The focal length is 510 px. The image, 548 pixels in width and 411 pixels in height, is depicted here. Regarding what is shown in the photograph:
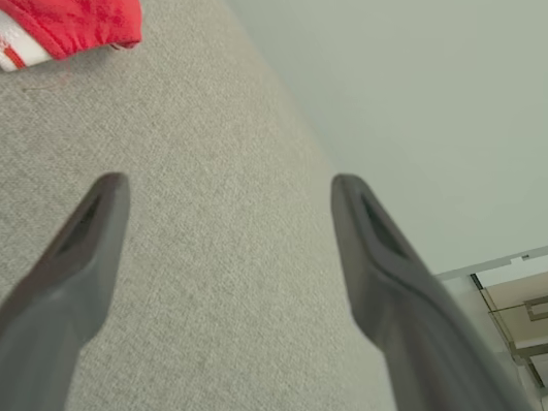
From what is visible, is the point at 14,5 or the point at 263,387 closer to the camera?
the point at 14,5

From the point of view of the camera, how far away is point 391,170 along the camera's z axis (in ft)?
2.915

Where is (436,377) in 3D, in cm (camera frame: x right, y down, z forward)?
(2.0, 2.2, 6.8)

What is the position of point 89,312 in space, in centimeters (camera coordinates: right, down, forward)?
(-2.9, 1.7, 7.8)

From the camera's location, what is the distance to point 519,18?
70.2 centimetres

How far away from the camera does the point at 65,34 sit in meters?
0.172

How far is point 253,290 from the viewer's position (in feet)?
0.889

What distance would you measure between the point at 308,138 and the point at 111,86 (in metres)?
0.267

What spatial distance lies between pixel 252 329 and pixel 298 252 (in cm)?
8.7

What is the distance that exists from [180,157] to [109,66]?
5.6cm

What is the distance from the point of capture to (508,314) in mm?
3793

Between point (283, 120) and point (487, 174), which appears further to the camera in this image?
point (487, 174)

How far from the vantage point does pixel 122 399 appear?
0.184 m

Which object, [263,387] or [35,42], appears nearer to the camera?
[35,42]

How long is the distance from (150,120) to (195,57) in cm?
8.1

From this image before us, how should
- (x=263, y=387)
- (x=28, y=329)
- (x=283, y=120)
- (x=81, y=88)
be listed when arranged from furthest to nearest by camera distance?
(x=283, y=120) > (x=263, y=387) > (x=81, y=88) > (x=28, y=329)

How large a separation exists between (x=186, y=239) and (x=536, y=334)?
418.7cm

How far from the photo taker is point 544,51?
28.69 inches

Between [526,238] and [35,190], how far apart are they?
0.955 m

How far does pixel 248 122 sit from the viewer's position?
0.332m

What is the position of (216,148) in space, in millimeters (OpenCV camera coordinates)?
(-33, -32, 281)

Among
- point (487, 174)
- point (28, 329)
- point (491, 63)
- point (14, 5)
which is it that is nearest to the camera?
point (28, 329)

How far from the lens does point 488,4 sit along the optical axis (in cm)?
69.3
